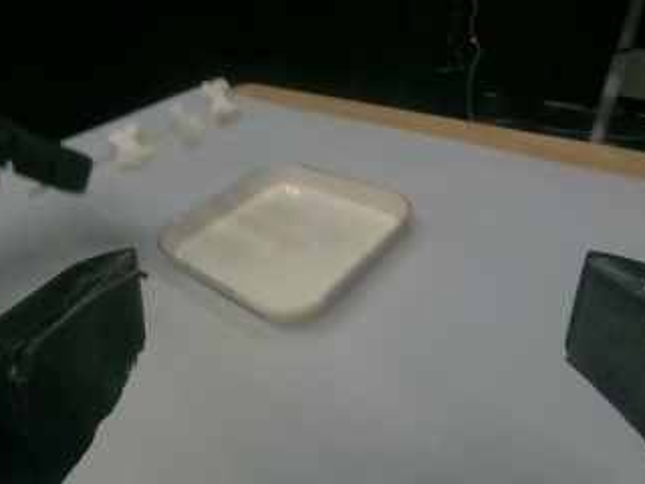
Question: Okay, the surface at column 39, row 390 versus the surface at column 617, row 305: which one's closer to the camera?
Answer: The surface at column 39, row 390.

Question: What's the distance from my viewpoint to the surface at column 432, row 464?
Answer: Around 0.192m.

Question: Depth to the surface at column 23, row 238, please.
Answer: Around 0.368m.

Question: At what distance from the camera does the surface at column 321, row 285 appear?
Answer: Around 0.285m.

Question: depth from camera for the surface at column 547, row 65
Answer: Around 1.548m.

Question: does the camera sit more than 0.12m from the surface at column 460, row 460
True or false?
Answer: True.

